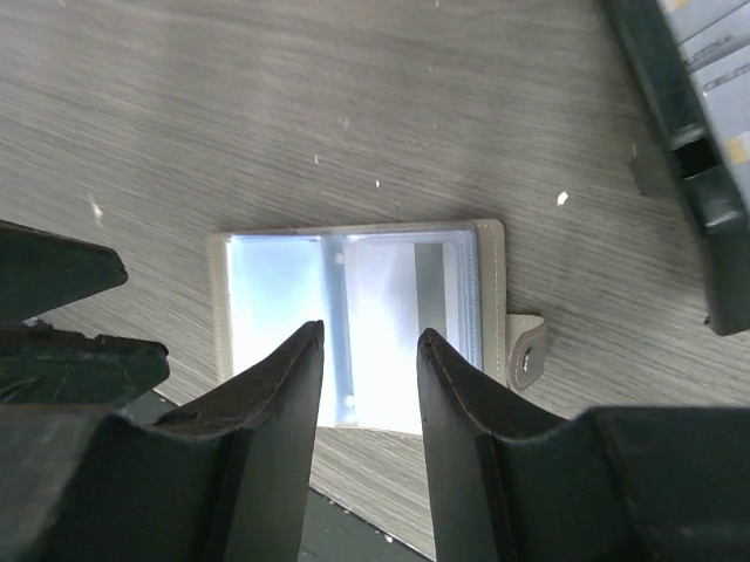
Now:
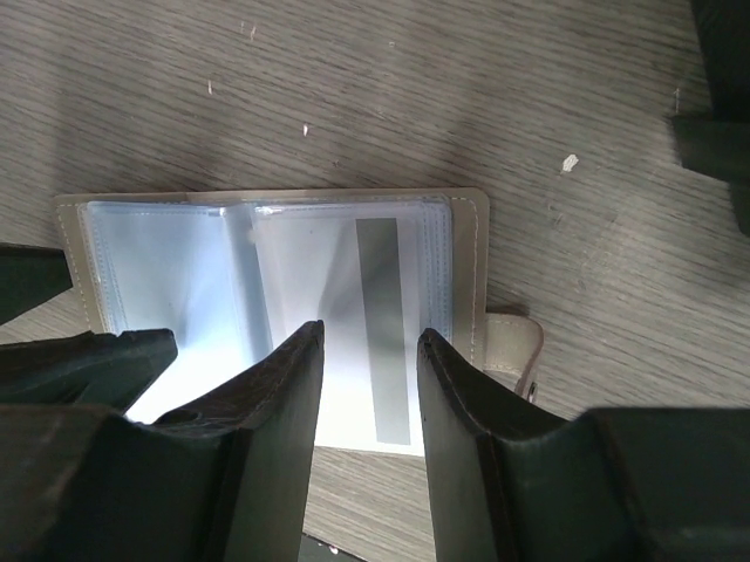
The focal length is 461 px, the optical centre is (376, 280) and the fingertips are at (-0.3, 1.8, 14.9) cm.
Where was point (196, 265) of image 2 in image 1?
[297, 279]
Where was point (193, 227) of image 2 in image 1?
[297, 252]
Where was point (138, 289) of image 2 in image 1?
[256, 300]
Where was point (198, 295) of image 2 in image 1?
[296, 304]
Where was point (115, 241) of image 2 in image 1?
[243, 264]
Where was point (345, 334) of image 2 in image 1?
[403, 335]
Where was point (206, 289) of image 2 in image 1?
[302, 299]
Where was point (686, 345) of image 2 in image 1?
[671, 340]
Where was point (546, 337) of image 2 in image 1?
[556, 334]
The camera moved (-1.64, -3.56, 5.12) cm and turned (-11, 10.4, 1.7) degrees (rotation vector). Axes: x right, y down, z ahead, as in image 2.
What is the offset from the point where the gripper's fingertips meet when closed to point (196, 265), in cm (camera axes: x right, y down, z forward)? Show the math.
Same point in image 1: (297, 279)
Lens distortion: small
Corrected for the turn = (297, 279) rotated by (11, -10.4, -1.7) degrees = (203, 191)
Parallax in y = 191 - 265 = -74 px
Pixels from centre = 191 - 280 = -89 px
Depth = (focal length × move down - pixels from centre × move ahead) / parallax = (461 × (-3.56) - (-89) × 5.12) / (-74) = (-1641.16 - (-455.68)) / (-74) = -1185.48 / (-74) = 16.0 cm
Right of the camera = (x - centre x) × depth / focal length = (196 - 376) × 16.0 / 461 = -6.2 cm
Down from the camera = (y - centre y) × depth / focal length = (265 - 280) × 16.0 / 461 = -0.5 cm
Offset = (right, down, depth) - fingertips = (-6.2, -0.5, 16.0) - (-0.3, 1.8, 14.9) = (-5.9, -2.3, 1.1) cm
Would the fingertips close on that exact spot? no
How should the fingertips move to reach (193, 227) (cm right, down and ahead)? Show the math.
Same point in image 1: (297, 252)
Lens distortion: small
Corrected for the turn = (297, 252) rotated by (11, -10.4, -1.7) degrees = (201, 161)
Parallax in y = 161 - 227 = -66 px
Pixels from centre = 161 - 280 = -119 px
Depth = (focal length × move down - pixels from centre × move ahead) / parallax = (461 × (-3.56) - (-119) × 5.12) / (-66) = (-1641.16 - (-609.28)) / (-66) = -1031.88 / (-66) = 15.6 cm
Right of the camera = (x - centre x) × depth / focal length = (193 - 376) × 15.6 / 461 = -6.2 cm
Down from the camera = (y - centre y) × depth / focal length = (227 - 280) × 15.6 / 461 = -1.8 cm
Offset = (right, down, depth) - fingertips = (-6.2, -1.8, 15.6) - (-0.3, 1.8, 14.9) = (-5.9, -3.6, 0.7) cm
Would the fingertips close on that exact spot? no
